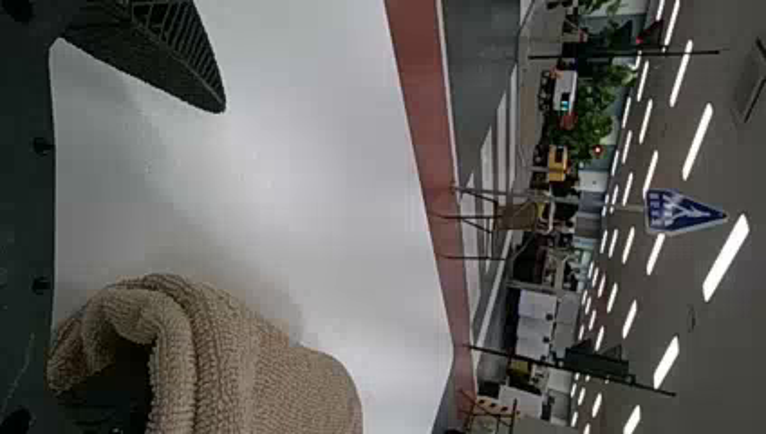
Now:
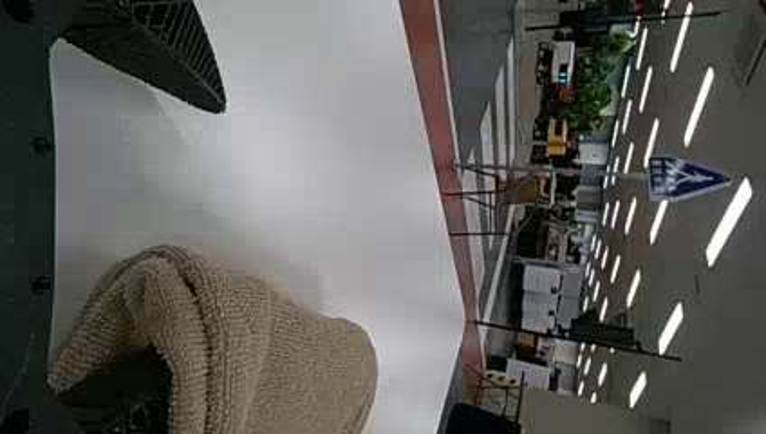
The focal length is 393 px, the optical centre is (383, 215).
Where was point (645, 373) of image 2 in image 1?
[639, 407]
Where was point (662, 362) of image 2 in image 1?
[656, 397]
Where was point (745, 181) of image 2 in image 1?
[742, 218]
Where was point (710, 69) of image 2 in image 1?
[709, 105]
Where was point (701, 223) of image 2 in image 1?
[698, 256]
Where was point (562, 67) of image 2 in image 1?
[564, 96]
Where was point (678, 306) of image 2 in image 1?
[674, 340]
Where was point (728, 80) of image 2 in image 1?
[727, 117]
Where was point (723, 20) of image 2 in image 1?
[722, 58]
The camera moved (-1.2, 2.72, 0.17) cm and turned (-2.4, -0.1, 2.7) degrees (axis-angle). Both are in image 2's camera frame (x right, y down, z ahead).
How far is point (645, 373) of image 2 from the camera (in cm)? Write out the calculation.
Same point in image 1: (639, 407)
Lens distortion: small
Without the rotation = (639, 407) rotated by (2.4, 0.1, -2.7) degrees = (643, 375)
Disparity in x = 643 − 645 = -2 px, too small to triangulate
Depth by eye ≈ 618.3 cm
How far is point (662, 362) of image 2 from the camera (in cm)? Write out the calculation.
Same point in image 1: (656, 397)
Lens distortion: small
Without the rotation = (656, 397) rotated by (2.4, 0.1, -2.7) degrees = (660, 365)
Disparity in y = 365 − 362 = 3 px, too small to triangulate
Depth by eye ≈ 549.4 cm
